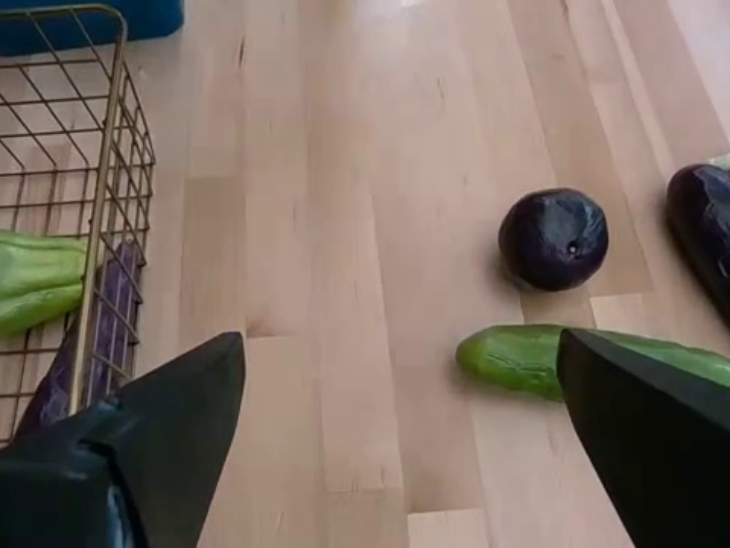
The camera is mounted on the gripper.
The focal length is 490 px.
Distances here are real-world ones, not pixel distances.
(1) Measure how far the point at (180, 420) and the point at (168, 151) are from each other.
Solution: The Euclidean distance from the point at (180, 420) to the point at (168, 151) measures 35.8 cm.
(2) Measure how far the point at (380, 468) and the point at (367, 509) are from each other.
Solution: The Euclidean distance from the point at (380, 468) to the point at (367, 509) measures 2.5 cm.
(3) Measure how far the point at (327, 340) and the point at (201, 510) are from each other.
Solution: The Euclidean distance from the point at (327, 340) to the point at (201, 510) measures 24.7 cm.
